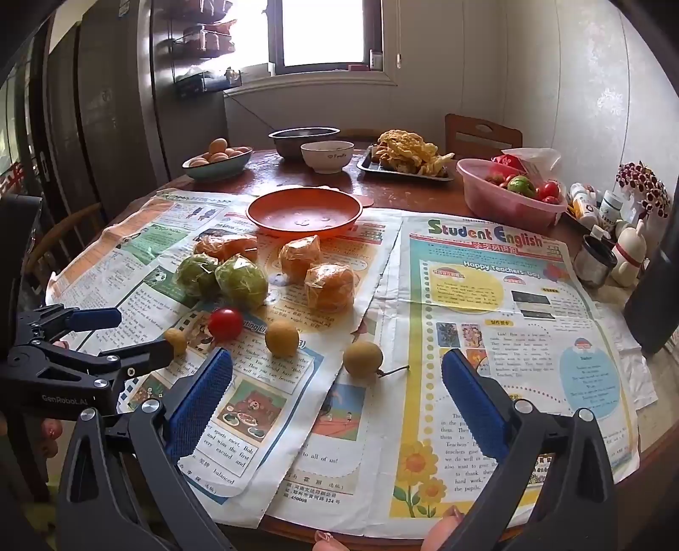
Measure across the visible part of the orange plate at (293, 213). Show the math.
True span ≈ 15.3 cm
Edge pixels: (247, 214), (362, 211)
Apparent span = √((362 - 247)² + (214 - 211)²) = 115 px
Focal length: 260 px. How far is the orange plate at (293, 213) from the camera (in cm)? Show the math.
Depth = focal length · true span / apparent span = 260 · 15.3 / 115 = 34.6 cm
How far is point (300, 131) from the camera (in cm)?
67.5
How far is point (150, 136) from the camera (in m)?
0.655
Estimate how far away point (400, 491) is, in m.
0.113
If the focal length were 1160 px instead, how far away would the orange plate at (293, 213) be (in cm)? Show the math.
Depth = focal length · true span / apparent span = 1160 · 15.3 / 115 = 154.3 cm
